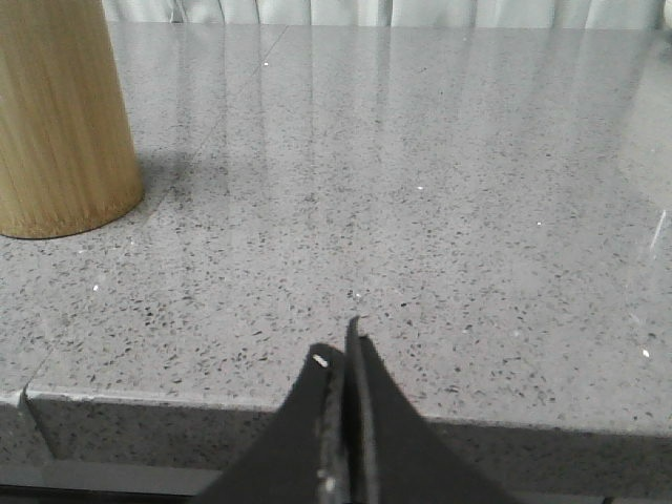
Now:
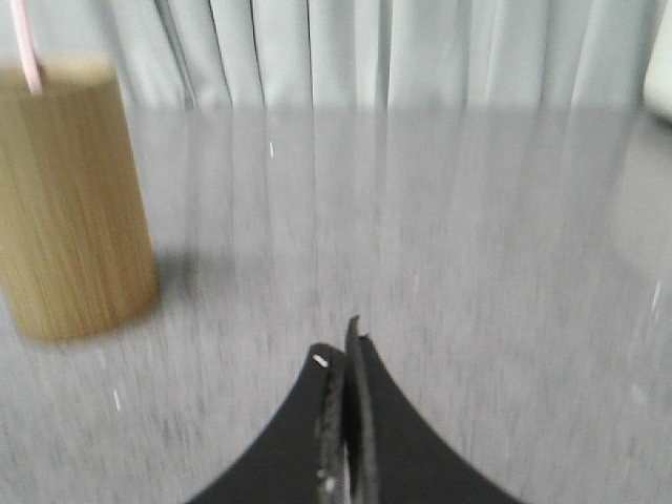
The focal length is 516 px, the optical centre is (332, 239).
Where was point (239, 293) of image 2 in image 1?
[230, 194]
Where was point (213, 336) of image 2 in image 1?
[201, 233]
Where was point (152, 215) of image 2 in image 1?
[138, 121]
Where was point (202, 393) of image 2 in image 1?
[188, 284]
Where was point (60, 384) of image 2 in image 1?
[35, 273]
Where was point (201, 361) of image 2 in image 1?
[187, 255]
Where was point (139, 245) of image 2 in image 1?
[119, 133]
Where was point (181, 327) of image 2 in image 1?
[166, 223]
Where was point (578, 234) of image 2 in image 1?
[591, 148]
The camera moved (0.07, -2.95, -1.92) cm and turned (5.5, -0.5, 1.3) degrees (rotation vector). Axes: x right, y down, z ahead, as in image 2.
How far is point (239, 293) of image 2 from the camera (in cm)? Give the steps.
In image 1: (230, 194)
Lens distortion: small
With the camera's turn undone = (230, 194) rotated by (-5.5, 0.5, -1.3) degrees = (235, 246)
Parallax in y = 246 - 293 = -47 px
Pixels from centre = 246 - 239 = 7 px
Depth = (focal length × move down - pixels from centre × move ahead) / parallax = (516 × (-2.95) - 7 × (-1.92)) / (-47) = (-1522.2 - (-13.44)) / (-47) = -1508.76 / (-47) = 32.1 cm
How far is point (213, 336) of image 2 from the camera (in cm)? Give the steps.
In image 1: (201, 233)
Lens distortion: small
With the camera's turn undone = (201, 233) rotated by (-5.5, 0.5, -1.3) degrees = (206, 286)
Parallax in y = 286 - 336 = -50 px
Pixels from centre = 286 - 239 = 47 px
Depth = (focal length × move down - pixels from centre × move ahead) / parallax = (516 × (-2.95) - 47 × (-1.92)) / (-50) = (-1522.2 - (-90.24)) / (-50) = -1431.96 / (-50) = 28.6 cm
